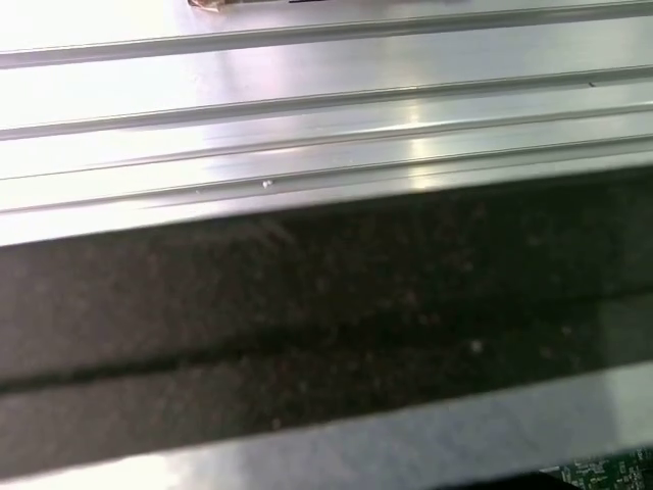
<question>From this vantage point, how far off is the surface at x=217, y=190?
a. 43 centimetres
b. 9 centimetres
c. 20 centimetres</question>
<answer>c. 20 centimetres</answer>
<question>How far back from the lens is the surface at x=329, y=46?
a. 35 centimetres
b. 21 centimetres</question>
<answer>b. 21 centimetres</answer>
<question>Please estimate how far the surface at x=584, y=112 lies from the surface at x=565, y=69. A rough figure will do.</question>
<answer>3 centimetres.</answer>
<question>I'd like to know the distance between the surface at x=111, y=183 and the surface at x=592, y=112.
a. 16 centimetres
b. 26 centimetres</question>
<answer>b. 26 centimetres</answer>
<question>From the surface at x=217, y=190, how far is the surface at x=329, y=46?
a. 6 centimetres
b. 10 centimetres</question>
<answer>b. 10 centimetres</answer>
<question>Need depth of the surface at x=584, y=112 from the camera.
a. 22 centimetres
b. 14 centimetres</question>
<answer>a. 22 centimetres</answer>
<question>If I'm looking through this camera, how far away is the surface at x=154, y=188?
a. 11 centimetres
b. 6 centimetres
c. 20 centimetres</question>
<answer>c. 20 centimetres</answer>
